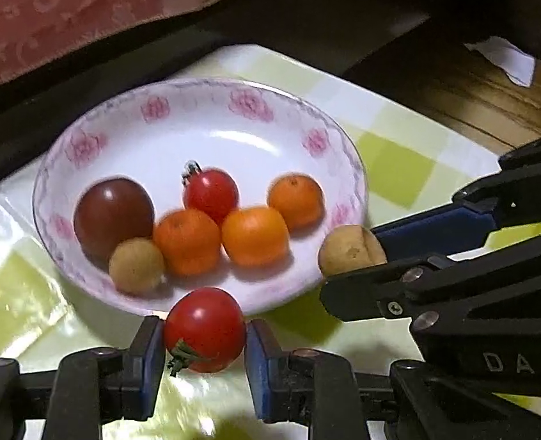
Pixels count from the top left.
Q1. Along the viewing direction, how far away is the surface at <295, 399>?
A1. around 4.2 inches

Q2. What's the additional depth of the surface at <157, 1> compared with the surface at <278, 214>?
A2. around 3.4 inches

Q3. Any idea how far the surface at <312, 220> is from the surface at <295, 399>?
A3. around 6.2 inches

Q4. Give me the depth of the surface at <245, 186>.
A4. around 11.4 inches

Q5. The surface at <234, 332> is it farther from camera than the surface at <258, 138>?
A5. no

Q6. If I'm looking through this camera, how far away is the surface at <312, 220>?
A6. around 10.2 inches

